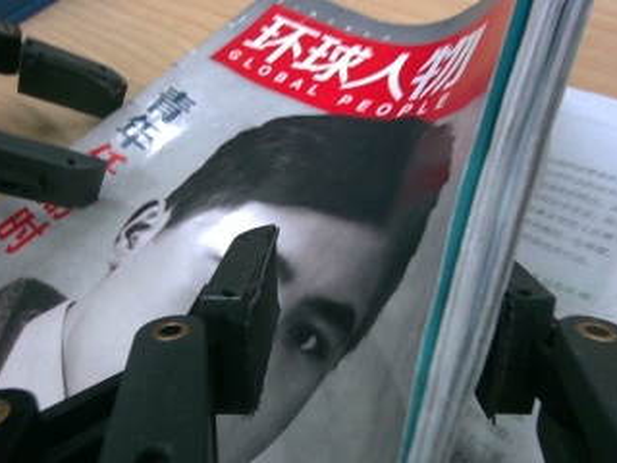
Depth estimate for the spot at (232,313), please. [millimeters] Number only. 71
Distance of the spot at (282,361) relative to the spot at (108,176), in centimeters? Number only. 11.9
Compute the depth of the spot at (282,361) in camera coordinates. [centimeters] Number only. 9.6
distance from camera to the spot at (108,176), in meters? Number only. 0.173
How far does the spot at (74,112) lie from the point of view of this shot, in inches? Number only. 8.2
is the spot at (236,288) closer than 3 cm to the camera no
